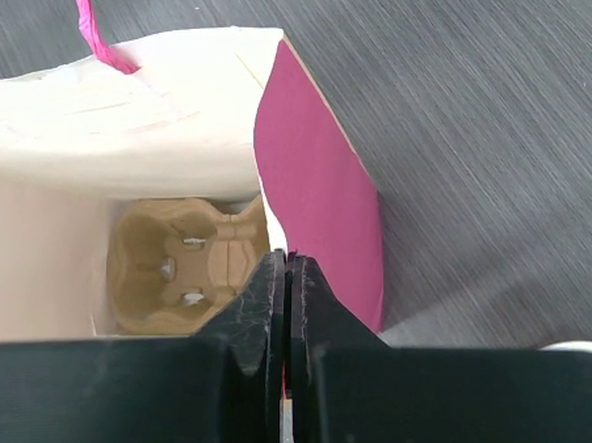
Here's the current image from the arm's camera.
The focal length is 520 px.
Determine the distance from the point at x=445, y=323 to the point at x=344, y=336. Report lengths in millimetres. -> 312
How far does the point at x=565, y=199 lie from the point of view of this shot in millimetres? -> 366
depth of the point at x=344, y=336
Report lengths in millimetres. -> 87
